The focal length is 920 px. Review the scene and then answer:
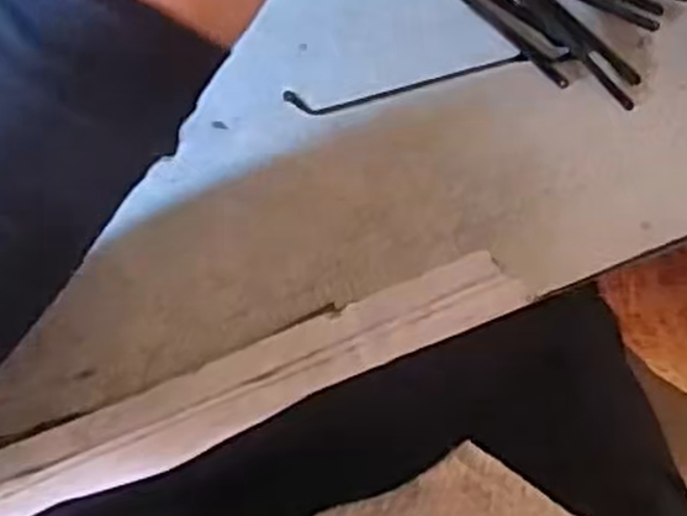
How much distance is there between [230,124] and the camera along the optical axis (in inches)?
11.90

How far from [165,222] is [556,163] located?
13.0 centimetres

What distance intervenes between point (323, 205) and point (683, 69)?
5.21 inches

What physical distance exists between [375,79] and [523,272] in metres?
0.081

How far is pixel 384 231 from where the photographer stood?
0.304 metres

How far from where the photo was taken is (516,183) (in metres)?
0.306

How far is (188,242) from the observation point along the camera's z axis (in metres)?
0.301

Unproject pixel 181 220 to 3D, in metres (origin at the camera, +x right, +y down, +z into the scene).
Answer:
(-0.052, -0.013, 0.301)

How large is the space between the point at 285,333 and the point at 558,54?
130mm

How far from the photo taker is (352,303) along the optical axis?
0.301m

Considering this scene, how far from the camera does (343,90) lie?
30.6cm

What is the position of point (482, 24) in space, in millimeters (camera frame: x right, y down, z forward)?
(47, -79, 305)

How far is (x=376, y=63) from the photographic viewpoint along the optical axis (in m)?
0.306

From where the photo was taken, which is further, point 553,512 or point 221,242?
point 553,512

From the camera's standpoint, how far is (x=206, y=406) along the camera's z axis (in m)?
0.294

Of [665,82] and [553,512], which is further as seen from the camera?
[553,512]

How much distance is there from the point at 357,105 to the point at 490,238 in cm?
6.3

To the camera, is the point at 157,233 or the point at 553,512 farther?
the point at 553,512

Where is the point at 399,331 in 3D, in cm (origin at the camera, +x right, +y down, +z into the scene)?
(1.8, 2.3, 30.2)

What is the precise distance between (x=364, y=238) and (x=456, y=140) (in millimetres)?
46

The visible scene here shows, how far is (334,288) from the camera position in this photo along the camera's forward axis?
0.301 m
